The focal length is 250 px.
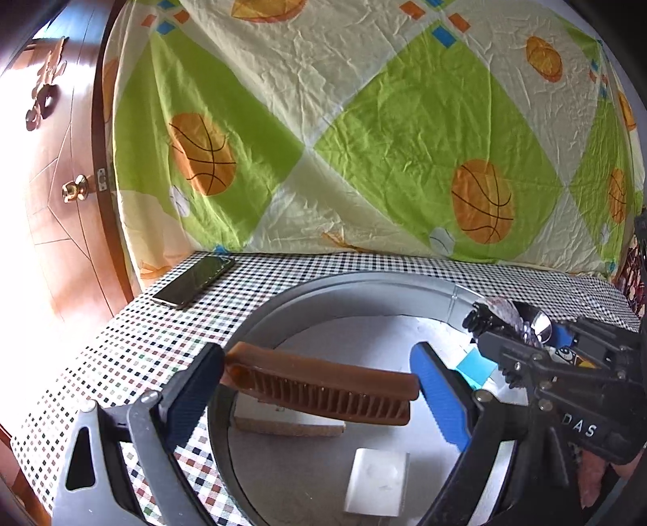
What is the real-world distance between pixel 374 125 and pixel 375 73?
0.093 metres

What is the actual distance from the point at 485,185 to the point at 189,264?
57.5cm

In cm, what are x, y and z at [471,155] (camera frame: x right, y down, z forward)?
(26.3, -20.5, 32.0)

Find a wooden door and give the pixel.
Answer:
(61, 182)

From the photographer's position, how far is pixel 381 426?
164 millimetres

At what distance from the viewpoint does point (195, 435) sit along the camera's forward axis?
0.508 feet

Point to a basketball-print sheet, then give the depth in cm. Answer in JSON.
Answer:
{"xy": [364, 142], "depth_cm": 34.3}

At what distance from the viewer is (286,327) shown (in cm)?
24.5

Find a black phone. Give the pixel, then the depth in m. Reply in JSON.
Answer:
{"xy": [194, 281], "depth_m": 0.370}

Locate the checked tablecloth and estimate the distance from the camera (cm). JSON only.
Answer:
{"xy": [162, 332], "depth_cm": 26.7}

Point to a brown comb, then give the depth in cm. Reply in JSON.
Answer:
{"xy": [324, 391], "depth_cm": 10.1}

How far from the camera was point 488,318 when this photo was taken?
5.24 inches

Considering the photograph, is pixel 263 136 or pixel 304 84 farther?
pixel 263 136

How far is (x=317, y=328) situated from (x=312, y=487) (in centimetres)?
16.9

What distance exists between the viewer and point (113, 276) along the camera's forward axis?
477 mm

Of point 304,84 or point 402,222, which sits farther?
point 402,222

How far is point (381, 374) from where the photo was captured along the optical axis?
102mm

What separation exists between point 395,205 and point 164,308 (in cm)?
40.7

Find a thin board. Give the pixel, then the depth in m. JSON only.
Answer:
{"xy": [289, 425], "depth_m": 0.142}

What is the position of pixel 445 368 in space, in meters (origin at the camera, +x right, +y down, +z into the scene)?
(0.052, 0.037, 0.085)

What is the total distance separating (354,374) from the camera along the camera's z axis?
10.3 cm

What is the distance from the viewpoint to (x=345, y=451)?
0.146 m

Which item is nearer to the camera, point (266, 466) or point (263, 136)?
point (266, 466)
